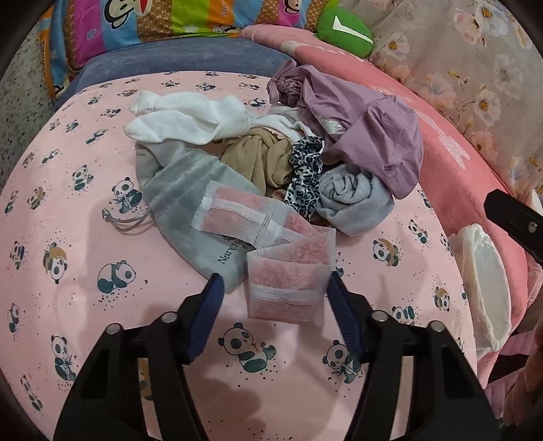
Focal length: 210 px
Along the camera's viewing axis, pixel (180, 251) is 130 mm out.
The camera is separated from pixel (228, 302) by 127 mm.
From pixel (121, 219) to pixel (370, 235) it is 220 mm.
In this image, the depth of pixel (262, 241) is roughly 129 mm.
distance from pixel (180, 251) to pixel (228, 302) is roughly 47 mm
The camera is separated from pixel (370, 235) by 188 mm.
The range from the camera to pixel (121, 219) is 132 mm.
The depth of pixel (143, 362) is 88 mm.
